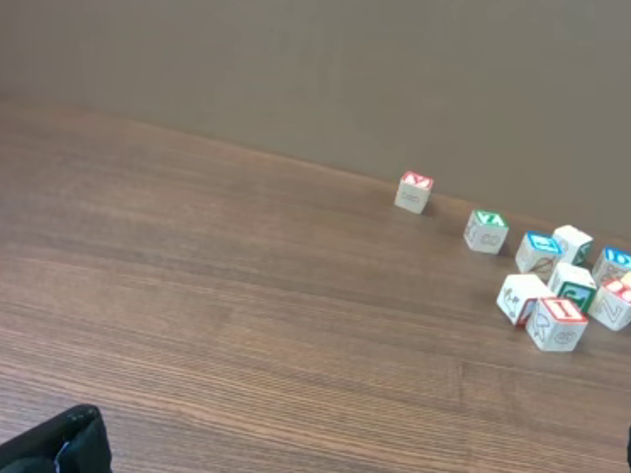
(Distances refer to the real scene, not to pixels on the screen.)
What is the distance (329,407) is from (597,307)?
26.8 centimetres

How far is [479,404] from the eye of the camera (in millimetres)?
346

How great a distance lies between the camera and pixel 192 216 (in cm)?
48.6

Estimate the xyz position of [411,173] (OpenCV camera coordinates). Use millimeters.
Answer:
(104, -67, 582)

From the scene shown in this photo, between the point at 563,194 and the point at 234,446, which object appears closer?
the point at 234,446

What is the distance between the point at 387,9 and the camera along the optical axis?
0.54 meters

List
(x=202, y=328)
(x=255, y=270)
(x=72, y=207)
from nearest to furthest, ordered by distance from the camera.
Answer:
(x=202, y=328)
(x=255, y=270)
(x=72, y=207)

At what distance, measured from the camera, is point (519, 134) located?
1.900 feet

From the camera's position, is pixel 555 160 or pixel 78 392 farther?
pixel 555 160

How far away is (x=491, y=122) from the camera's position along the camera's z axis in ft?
1.90

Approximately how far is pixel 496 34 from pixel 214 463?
46.6 cm

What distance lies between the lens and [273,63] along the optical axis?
0.58 meters

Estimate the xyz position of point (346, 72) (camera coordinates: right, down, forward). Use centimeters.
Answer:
(3.4, -17.2, 57.6)

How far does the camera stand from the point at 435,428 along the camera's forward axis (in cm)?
32.4

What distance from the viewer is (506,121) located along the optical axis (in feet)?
1.88

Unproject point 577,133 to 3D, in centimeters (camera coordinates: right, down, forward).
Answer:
(28.4, -11.3, 56.8)

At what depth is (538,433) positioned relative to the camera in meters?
0.33

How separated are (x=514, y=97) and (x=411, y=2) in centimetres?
14.5

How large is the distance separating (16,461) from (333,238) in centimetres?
42.4

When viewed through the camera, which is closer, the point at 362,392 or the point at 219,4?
the point at 362,392

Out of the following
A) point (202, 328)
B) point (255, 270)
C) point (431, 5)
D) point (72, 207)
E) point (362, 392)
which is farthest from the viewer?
point (431, 5)

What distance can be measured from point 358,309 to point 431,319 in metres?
0.06

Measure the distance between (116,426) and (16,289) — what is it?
0.13 metres
